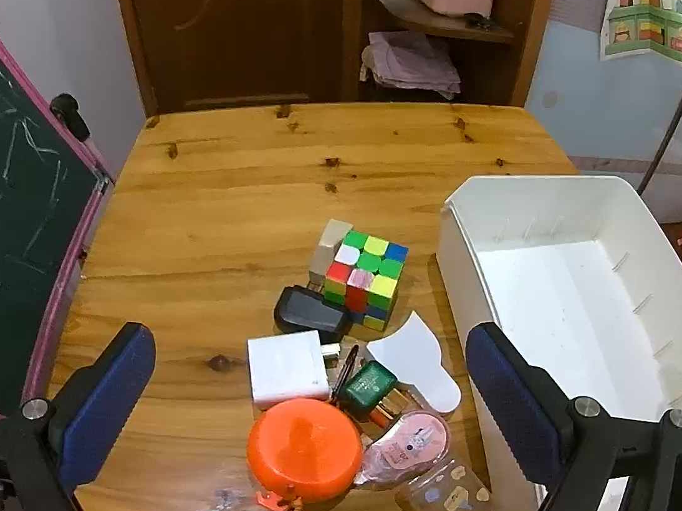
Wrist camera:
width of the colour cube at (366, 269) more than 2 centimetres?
Yes.
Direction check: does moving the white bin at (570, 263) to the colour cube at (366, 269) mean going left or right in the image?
Left.
